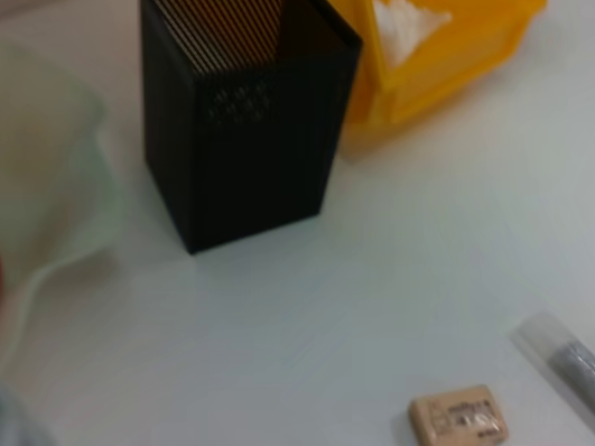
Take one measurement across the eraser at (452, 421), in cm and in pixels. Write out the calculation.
Actual size ≈ 3.5 cm
Endpoints: (413, 429), (501, 412)
Apparent size = √((501 − 413)² + (429 − 412)²) = 90 px
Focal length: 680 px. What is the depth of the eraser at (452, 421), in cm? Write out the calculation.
Distance from the camera = focal length × actual size / apparent size = 680 × 3.5 / 90 = 26.4 cm
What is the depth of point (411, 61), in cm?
34.5
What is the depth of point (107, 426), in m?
0.264
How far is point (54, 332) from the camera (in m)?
0.289
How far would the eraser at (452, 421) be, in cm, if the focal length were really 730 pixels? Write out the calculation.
Distance from the camera = focal length × actual size / apparent size = 730 × 3.5 / 90 = 28.4 cm
